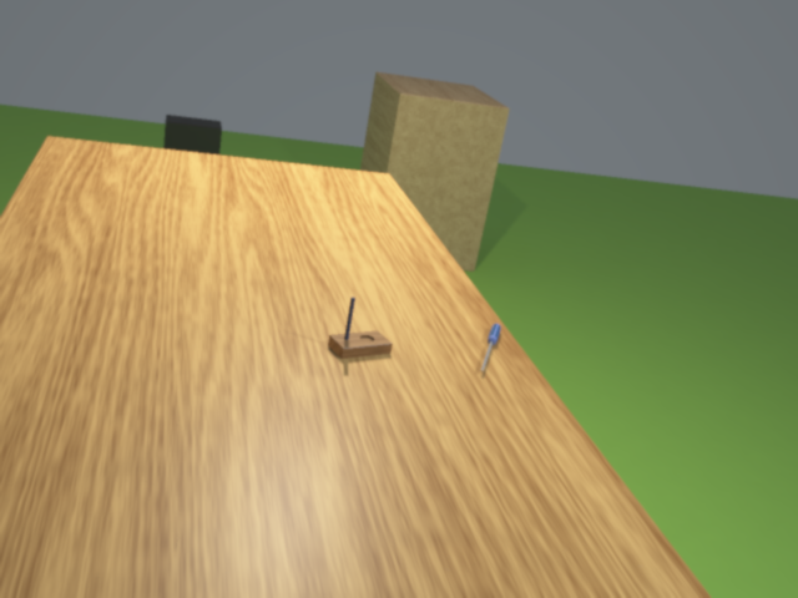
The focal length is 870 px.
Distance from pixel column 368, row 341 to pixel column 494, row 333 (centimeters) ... 17.4
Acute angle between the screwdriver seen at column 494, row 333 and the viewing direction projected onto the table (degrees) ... 9
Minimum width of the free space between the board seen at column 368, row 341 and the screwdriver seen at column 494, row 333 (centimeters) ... 10.2
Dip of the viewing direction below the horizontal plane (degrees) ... 22
